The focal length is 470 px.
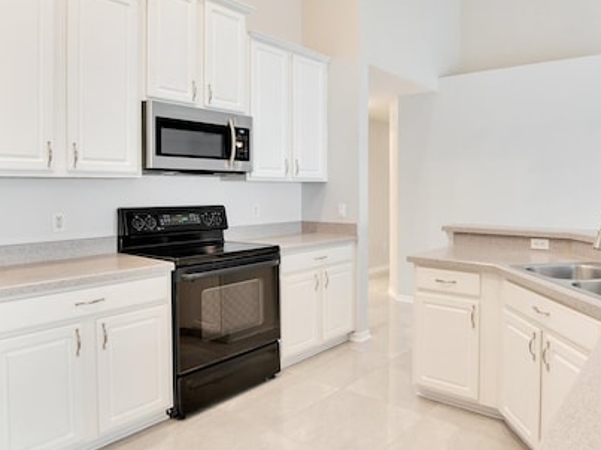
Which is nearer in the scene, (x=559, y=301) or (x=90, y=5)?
(x=559, y=301)

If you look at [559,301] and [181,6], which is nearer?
[559,301]

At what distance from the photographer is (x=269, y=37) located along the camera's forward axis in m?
3.58

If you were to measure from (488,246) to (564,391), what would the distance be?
1333 millimetres

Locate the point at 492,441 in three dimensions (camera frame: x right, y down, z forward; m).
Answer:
(0.99, 1.11, 2.36)

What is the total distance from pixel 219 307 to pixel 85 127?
126 centimetres

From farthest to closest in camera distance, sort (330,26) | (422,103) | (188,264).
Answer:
(422,103) → (330,26) → (188,264)

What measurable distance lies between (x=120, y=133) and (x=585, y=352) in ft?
8.42

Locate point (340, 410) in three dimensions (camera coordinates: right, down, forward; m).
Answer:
(0.25, 1.09, 2.84)

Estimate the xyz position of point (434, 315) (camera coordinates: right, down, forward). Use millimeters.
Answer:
(802, 531, 2723)

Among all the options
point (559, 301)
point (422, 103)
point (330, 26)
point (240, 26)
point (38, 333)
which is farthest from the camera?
point (422, 103)

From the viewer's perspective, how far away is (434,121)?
5.24 metres

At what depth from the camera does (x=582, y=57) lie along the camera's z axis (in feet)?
14.2

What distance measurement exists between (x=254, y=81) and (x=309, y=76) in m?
0.63

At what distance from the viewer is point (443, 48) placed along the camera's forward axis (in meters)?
5.26

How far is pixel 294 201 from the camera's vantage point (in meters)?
4.38

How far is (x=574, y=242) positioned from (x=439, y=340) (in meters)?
1.02

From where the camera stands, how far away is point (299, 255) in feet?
11.7

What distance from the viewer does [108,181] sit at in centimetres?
308

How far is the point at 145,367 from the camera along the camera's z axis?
105 inches

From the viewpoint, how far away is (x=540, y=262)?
96.6 inches

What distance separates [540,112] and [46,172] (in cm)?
432
